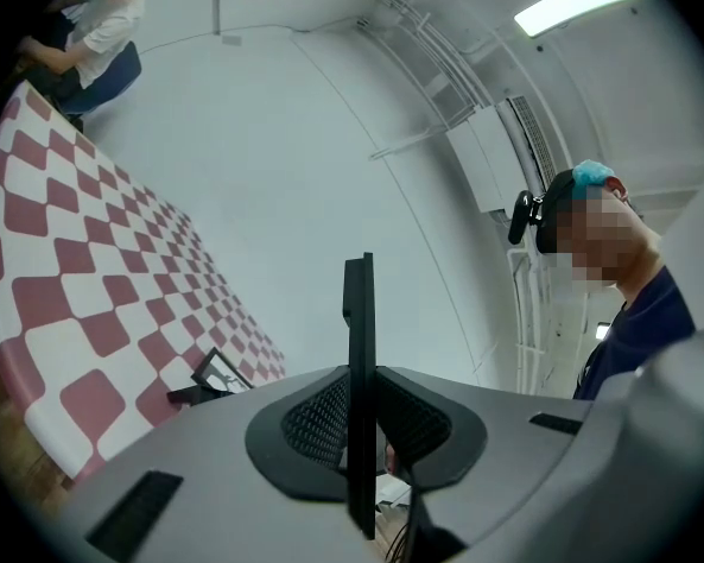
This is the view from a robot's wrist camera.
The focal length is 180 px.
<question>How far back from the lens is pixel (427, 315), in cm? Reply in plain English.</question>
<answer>Looks like 139.7 cm.</answer>
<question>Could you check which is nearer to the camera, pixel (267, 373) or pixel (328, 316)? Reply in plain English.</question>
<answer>Pixel (267, 373) is closer.</answer>
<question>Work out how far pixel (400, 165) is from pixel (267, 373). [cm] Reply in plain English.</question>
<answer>Close to 164.3 cm.</answer>
